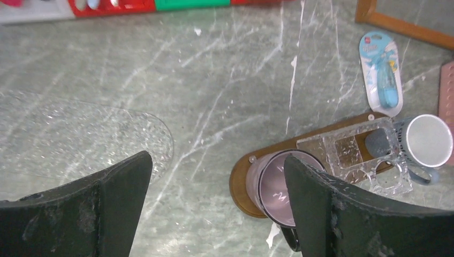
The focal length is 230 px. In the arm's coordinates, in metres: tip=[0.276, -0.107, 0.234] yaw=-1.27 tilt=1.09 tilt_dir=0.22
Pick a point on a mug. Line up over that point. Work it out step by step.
Mug: at (423, 131)
Where the gripper would land: (201, 167)
Offset right in the image: about 0.306 m
Offset up in the image: about 0.052 m
Image right, in the arm's axes = (cos(yaw), sin(yaw)) = (cos(-1.27), sin(-1.27)) = (0.296, -0.955)
Image up, in the arm's axes = (-sin(yaw), cos(yaw)) = (0.955, 0.296)
Move = offset right * image right + offset up * image up = 0.306 * (0.296, -0.955) + 0.052 * (0.955, 0.296) = (0.140, -0.277) m
Goal = tip + move = (0.276, -0.107) + (0.140, -0.277) = (0.416, -0.384) m
Distance to move = sqrt(0.140^2 + (-0.277)^2) = 0.310 m
Already lined up (within 0.02 m)? 0.310 >= 0.02, so no
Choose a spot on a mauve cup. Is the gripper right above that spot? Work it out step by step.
Mauve cup: at (270, 182)
Where the gripper would land: (201, 167)
Offset right in the image: about 0.099 m
Offset up in the image: about -0.020 m
Image right, in the arm's axes = (cos(yaw), sin(yaw)) = (cos(-1.27), sin(-1.27)) = (0.296, -0.955)
Image up, in the arm's axes = (-sin(yaw), cos(yaw)) = (0.955, 0.296)
Move = offset right * image right + offset up * image up = 0.099 * (0.296, -0.955) + (-0.020) * (0.955, 0.296) = (0.010, -0.100) m
Goal = tip + move = (0.276, -0.107) + (0.010, -0.100) = (0.286, -0.207) m
Distance to move = sqrt(0.010^2 + (-0.100)^2) = 0.100 m
Lined up (within 0.02 m)? 0.100 >= 0.02, so no
